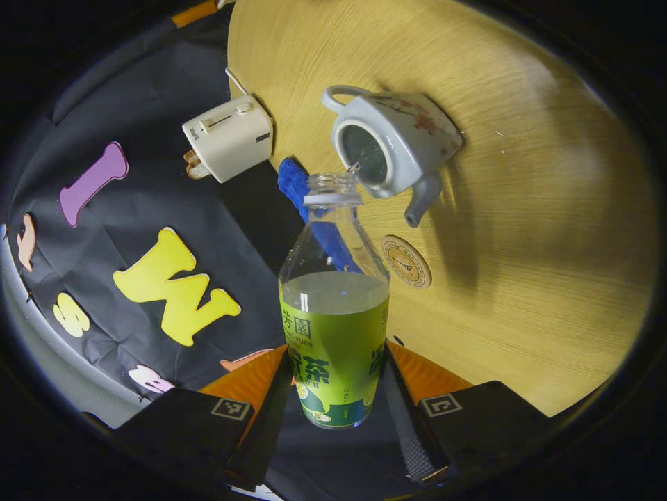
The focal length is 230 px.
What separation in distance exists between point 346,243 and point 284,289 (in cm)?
3.7

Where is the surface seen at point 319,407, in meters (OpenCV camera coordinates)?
(-0.009, 0.109, 0.104)

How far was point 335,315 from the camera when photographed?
0.296ft

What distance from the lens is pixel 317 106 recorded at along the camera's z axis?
8.63 inches

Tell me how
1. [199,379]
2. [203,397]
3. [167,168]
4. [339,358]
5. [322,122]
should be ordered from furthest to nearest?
[199,379] > [167,168] > [322,122] > [339,358] > [203,397]

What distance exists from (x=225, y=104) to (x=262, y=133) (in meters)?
0.113

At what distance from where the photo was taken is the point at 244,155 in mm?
393

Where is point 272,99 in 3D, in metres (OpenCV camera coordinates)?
(-0.100, -0.286, 0.279)

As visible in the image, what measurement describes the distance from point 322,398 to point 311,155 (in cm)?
35.8

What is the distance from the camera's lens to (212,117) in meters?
0.281

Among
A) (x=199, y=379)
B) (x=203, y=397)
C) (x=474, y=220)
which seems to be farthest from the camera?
(x=199, y=379)

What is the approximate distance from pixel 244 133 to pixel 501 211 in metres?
0.396

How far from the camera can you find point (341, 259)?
0.096m

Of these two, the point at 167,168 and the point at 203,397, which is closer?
the point at 203,397

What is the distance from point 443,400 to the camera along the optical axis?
0.194 ft

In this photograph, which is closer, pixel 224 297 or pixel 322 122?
pixel 322 122

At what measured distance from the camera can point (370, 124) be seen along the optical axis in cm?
9.8

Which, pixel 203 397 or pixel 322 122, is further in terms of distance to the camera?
pixel 322 122

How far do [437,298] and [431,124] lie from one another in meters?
0.279

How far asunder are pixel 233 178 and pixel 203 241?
0.206 meters

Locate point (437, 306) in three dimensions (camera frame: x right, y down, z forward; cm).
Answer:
(16.6, 10.0, 31.6)

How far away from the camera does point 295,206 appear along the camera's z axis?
54.8 centimetres

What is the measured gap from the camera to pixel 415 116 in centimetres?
9.7
